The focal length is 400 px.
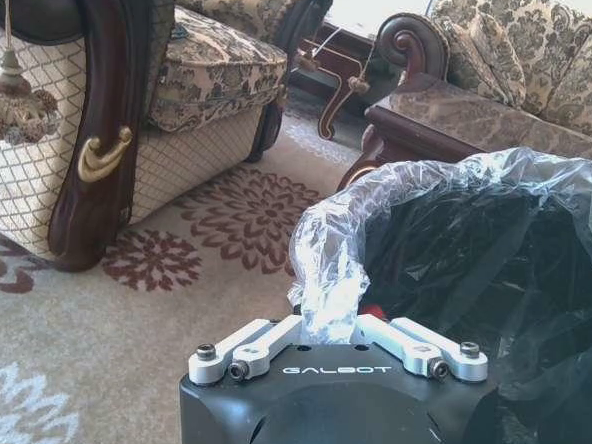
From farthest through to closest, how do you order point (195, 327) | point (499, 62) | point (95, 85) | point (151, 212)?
point (499, 62) → point (151, 212) → point (195, 327) → point (95, 85)

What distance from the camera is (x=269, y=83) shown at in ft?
3.46

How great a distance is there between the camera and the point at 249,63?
0.92m

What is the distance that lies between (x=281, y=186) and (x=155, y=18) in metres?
0.81

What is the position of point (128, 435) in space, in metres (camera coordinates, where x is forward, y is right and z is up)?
(0.585, -0.248, -0.317)

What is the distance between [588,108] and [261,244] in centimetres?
184.5

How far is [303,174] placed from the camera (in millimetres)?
1536

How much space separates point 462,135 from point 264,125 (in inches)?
33.60

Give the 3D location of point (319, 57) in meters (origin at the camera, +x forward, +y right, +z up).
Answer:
(1.775, 0.108, 0.744)

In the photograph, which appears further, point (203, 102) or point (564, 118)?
point (564, 118)

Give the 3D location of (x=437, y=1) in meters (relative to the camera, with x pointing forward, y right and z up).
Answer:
(2.014, 0.736, 1.147)

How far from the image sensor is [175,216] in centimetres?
106.2

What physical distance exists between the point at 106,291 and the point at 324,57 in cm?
141.2

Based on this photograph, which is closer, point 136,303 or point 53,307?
point 53,307

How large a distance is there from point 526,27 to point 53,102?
2153 mm

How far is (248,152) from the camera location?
1368 millimetres

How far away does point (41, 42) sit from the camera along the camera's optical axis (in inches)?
19.86

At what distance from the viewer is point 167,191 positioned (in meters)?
0.98

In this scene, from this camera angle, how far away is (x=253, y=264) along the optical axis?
39.40 inches

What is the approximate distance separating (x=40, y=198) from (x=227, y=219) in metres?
0.52

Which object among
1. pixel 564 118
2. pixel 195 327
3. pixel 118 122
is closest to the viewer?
pixel 118 122

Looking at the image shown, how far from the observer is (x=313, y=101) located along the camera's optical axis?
249.5 cm

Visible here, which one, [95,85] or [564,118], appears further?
[564,118]
